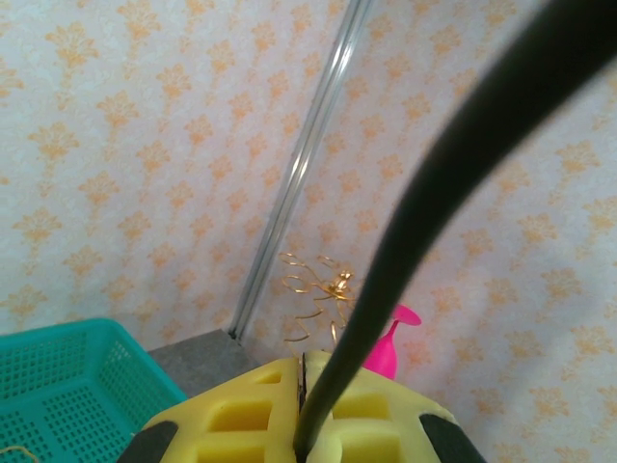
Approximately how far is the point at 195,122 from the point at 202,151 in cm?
5.6

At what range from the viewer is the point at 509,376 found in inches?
25.37

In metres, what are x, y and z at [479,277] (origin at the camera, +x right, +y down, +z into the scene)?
(0.313, 0.080, 0.672)

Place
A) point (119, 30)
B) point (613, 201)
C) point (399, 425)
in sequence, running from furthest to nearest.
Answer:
point (613, 201)
point (119, 30)
point (399, 425)

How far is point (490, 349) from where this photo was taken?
0.66 m

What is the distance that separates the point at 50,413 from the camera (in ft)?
1.90

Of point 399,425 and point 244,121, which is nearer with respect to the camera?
point 399,425

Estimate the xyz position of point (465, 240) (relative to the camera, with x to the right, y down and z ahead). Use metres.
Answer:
(0.293, 0.015, 0.685)

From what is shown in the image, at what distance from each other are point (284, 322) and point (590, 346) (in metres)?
0.60

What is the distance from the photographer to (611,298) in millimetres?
565

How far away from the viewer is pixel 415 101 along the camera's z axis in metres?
0.73

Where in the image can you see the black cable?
(424, 193)

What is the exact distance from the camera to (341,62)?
0.80 m

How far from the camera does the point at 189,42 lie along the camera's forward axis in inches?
22.22

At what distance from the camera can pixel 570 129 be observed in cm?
58.8

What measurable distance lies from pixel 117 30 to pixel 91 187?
220 millimetres

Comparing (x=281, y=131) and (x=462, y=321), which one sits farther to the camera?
(x=281, y=131)

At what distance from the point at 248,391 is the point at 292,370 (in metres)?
0.01
